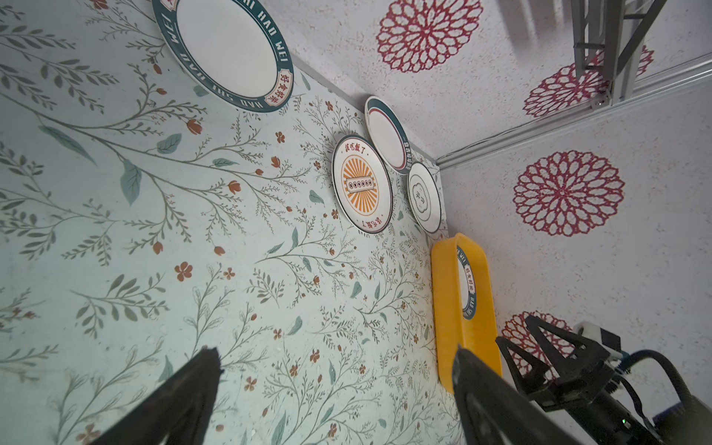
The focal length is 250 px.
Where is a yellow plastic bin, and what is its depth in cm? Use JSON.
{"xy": [458, 331], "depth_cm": 53.3}
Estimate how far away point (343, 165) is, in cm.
45.3
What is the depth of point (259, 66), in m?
0.356
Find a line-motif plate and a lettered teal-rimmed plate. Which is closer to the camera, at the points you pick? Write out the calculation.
Line-motif plate: at (359, 177), depth ≈ 48.1 cm
Lettered teal-rimmed plate: at (223, 38), depth ≈ 32.5 cm
Comparison: 32.5 < 48.1
Closer to the camera: lettered teal-rimmed plate
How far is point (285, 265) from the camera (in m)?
0.332
